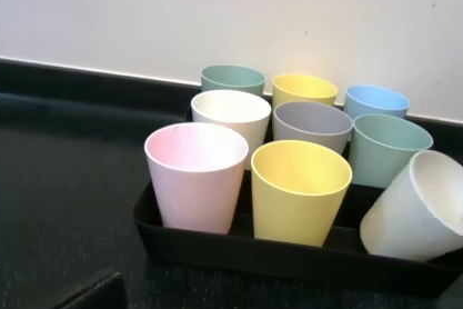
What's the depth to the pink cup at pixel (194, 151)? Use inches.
12.2 in

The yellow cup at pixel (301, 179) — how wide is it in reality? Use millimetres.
68 mm

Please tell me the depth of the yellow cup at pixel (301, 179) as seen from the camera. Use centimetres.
32.3 cm

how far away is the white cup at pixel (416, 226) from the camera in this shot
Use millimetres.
258 mm

